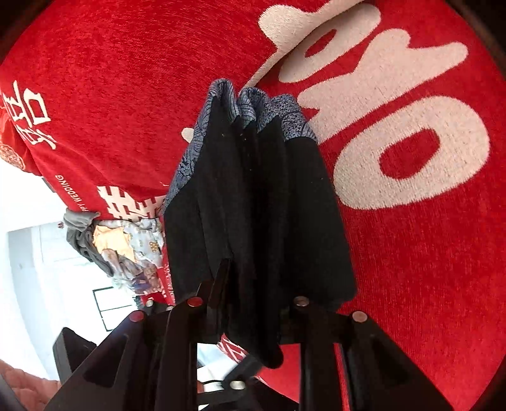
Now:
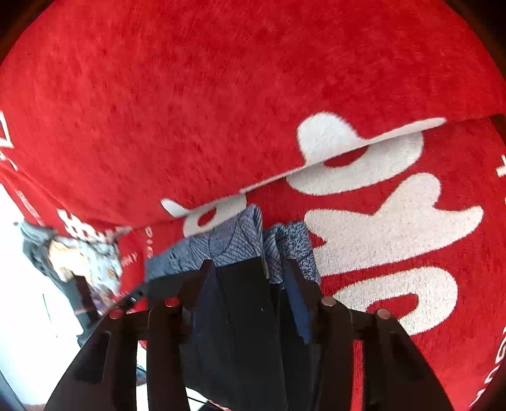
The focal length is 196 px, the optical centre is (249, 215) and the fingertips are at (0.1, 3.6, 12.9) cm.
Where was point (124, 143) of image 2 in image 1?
[142, 82]
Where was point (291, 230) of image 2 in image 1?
[276, 98]
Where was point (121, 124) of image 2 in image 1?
[138, 67]
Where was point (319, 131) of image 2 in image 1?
[273, 18]
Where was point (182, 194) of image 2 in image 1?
[195, 116]
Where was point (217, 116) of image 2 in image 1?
[202, 36]
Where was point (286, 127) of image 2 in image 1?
[250, 25]
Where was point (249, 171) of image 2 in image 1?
[238, 70]
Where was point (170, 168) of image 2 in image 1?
[181, 93]
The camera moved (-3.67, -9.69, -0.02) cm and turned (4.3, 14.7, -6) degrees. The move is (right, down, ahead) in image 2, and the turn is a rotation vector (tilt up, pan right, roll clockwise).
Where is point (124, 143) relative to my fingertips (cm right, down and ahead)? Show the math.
In image 1: (142, 82)
Lens distortion: too large to triangulate
Depth by eye ~ 14.1 cm
Right of the camera ~ -11.3 cm
Down from the camera ~ -6.5 cm
From the fingertips = (right, down, depth) - fingertips = (-11.3, -6.5, 14.1) - (0.1, 3.6, 12.9) = (-11.4, -10.1, 1.2) cm
Is that point where the fingertips would close? no
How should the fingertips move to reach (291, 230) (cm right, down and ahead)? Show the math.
In image 1: (276, 98)
Lens distortion: too large to triangulate
Depth by eye ~ 15.6 cm
Right of the camera = (x - centre x) * depth / focal length = (291 - 249) * 15.6 / 196 = 3.3 cm
Down from the camera = (y - centre y) * depth / focal length = (230 - 215) * 15.6 / 196 = 1.2 cm
From the fingertips = (right, down, depth) - fingertips = (3.3, 1.2, 15.6) - (0.1, 3.6, 12.9) = (3.2, -2.4, 2.7) cm
Is that point where the fingertips would close? no
